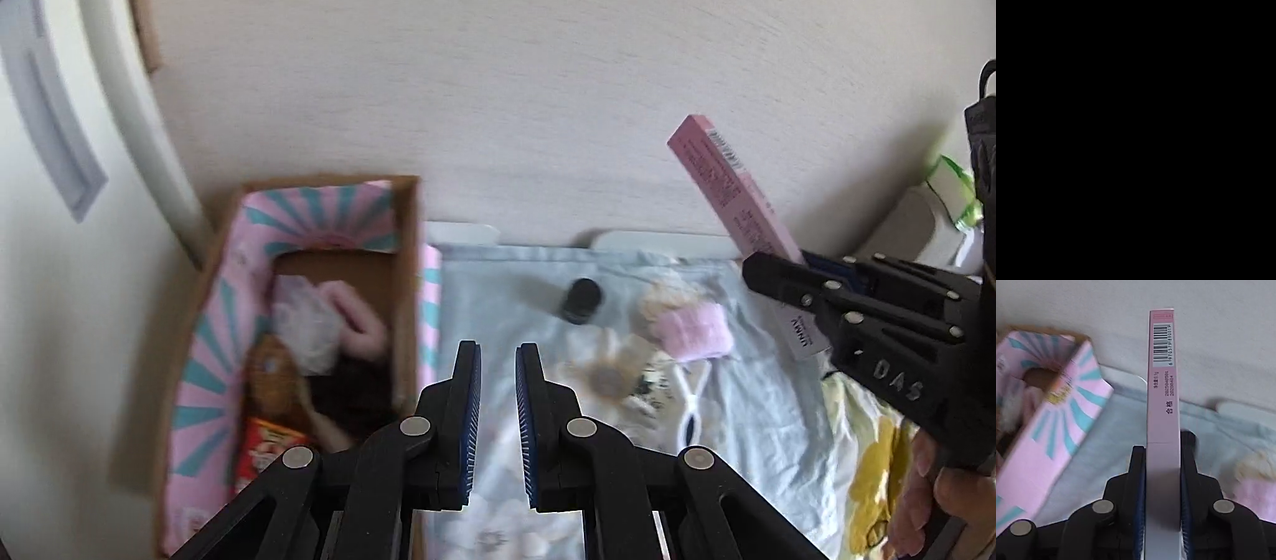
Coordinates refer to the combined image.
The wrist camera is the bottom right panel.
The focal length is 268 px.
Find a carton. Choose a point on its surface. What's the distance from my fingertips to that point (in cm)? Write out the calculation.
Where the fingertips would meet: at (1162, 460), depth ≈ 12.9 cm
Carton: at (1163, 394), depth ≈ 11.3 cm
Forward = object depth - fingertip depth = 11.3 - 12.9 = -1.6 cm
Right of the fingertips ≈ 0.0 cm
Down from the fingertips ≈ -3.3 cm
Straight-line distance = sqrt(forward^2 + right^2 + down^2) = sqrt((-1.6)^2 + 0.0^2 + (-3.3)^2) = 3.7 cm
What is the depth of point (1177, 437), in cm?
10.2
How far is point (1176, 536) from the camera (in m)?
0.086
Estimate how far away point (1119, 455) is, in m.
0.336
